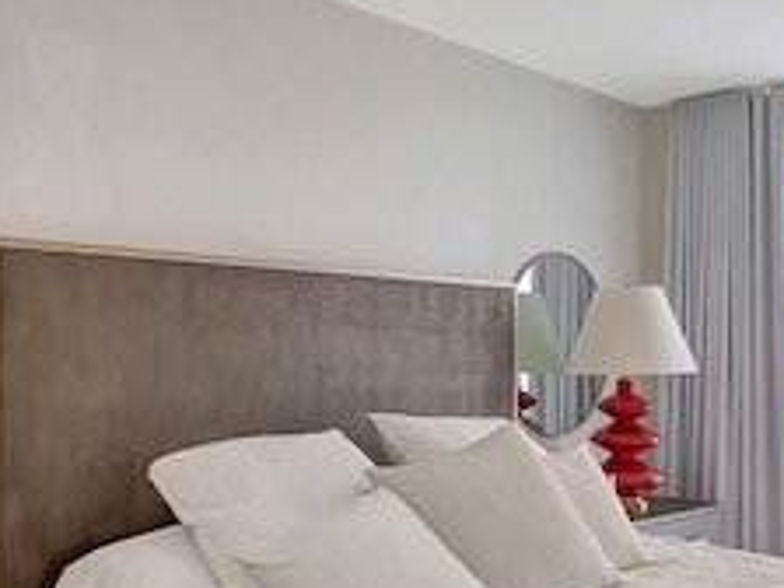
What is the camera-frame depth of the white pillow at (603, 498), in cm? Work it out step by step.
Edges: (563, 448), (633, 569)
True span parallel to the image plane ≈ 38.6 cm
Span in the image = √((633 − 563)² + (569 − 448)²) = 140 px
Focal length ≈ 970 px
Distance = focal length × true span ÷ span in the image = 970 × 38.6 ÷ 140 = 267.4 cm
